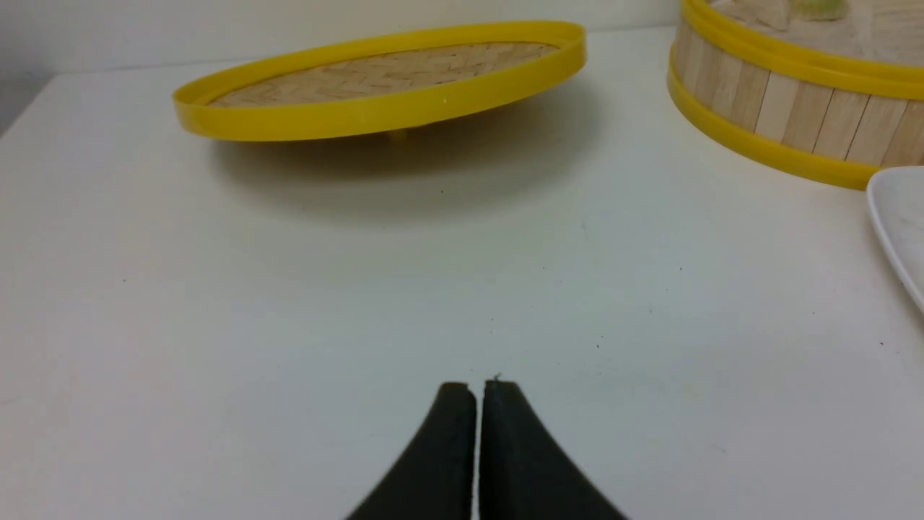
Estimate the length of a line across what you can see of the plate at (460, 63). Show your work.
Physical span ≈ 22.7 cm
Opposite edges: (178, 118), (585, 50)
Span in the image = √((585 - 178)² + (118 - 50)²) = 413 px
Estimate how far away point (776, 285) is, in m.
0.320
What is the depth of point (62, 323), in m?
0.318
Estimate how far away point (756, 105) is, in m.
0.382
